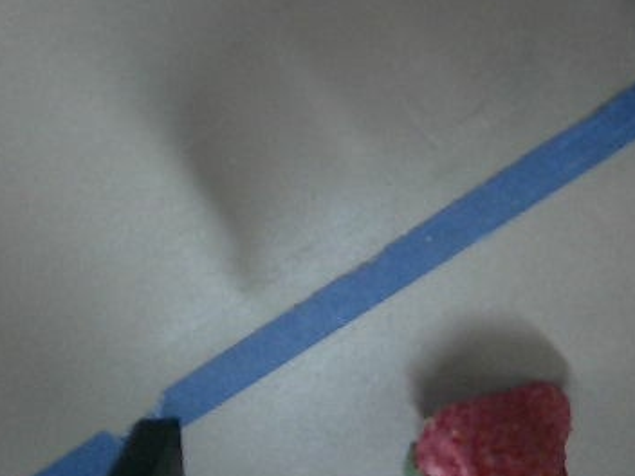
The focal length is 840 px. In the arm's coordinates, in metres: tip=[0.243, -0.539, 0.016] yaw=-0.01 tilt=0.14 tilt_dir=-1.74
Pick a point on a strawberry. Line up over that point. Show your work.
Strawberry: pixel (487, 457)
Where the gripper would land: (432, 431)
Offset right in the picture ≈ 0.010 m
Offset up in the picture ≈ -0.002 m
Picture right, in the arm's axes = (cos(yaw), sin(yaw)) = (cos(-0.01), sin(-0.01)) = (1.000, -0.010)
Picture up, in the arm's axes = (-sin(yaw), cos(yaw)) = (0.010, 1.000)
Move = offset right × picture right + offset up × picture up = 0.010 × (1.000, -0.010) + (-0.002) × (0.010, 1.000) = (0.010, -0.002) m
Target = tip + move = (0.243, -0.539) + (0.010, -0.002) = (0.253, -0.541) m
Distance to move = √(0.010² + (-0.002)²) = 0.010 m
Already lined up (within 0.02 m)? 0.010 < 0.02, so yes
